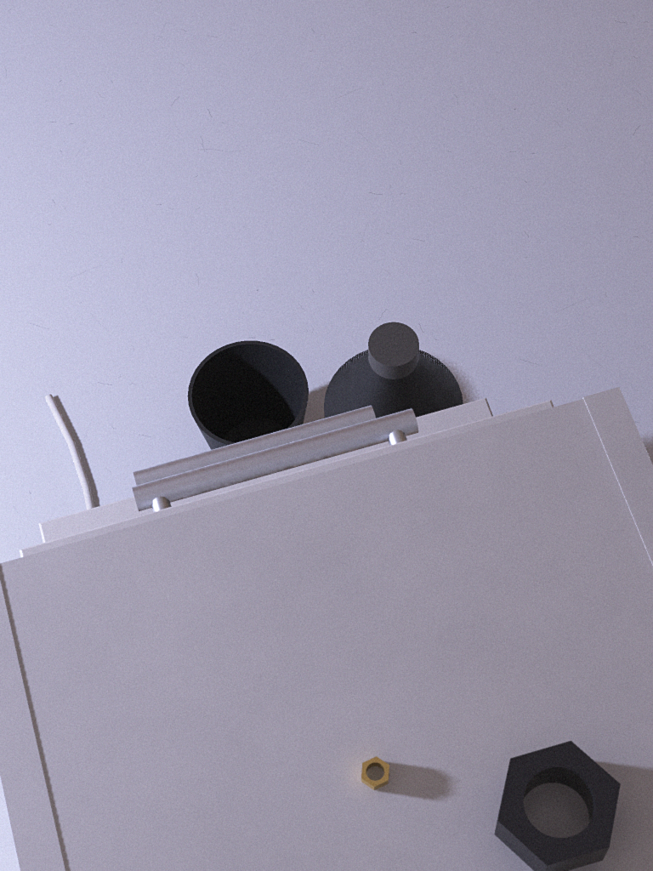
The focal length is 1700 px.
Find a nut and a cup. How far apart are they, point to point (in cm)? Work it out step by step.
Nut: at (375, 763), depth ≈ 60.6 cm
Cup: at (247, 393), depth ≈ 130.0 cm
Offset across the image ≈ 16.8 cm
Depth offset = 130.0 - 60.6 = 69.4 cm
Straight-line distance = sqrt(offset across the image^2 + depth offset^2) = sqrt(16.8^2 + 69.4^2) = 71.4 cm
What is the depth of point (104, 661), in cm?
63.1
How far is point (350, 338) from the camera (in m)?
1.362
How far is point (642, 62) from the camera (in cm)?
147.6
